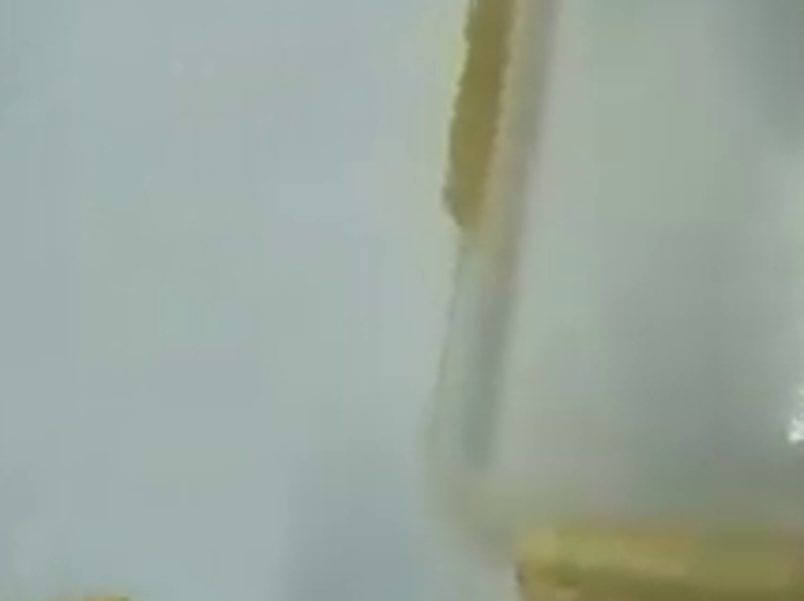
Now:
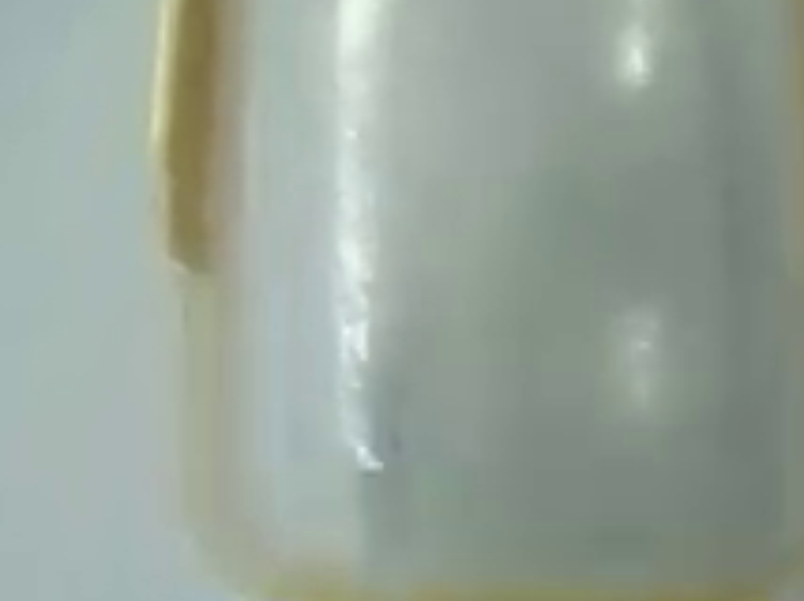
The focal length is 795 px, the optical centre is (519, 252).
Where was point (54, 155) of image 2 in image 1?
out of view
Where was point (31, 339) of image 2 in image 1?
out of view
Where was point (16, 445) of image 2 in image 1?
out of view
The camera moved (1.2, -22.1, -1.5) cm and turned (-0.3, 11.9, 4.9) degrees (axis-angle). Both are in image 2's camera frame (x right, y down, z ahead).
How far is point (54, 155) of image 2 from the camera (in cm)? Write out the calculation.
Match in image 1: out of view, so can't triangulate
Depth by eye ≈ 27.9 cm
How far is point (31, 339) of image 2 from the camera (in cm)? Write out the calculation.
Match in image 1: out of view, so can't triangulate
Depth by eye ≈ 25.8 cm
